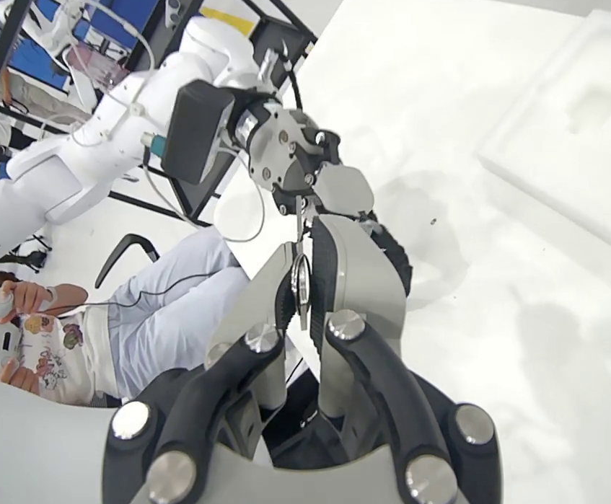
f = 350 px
Point <301, 131> has a depth from the camera of 29.4 centimeters.
Point <37, 467> has a depth from the camera of 33.7 centimeters.
Point <539, 382> has a depth from the camera of 35.2 centimeters.
Point <422, 460> has a depth from the camera of 6.2 centimeters.
Point <362, 169> has a depth from the camera of 56.7 centimeters.
Point <34, 318> has a depth from the camera of 92.4 centimeters.
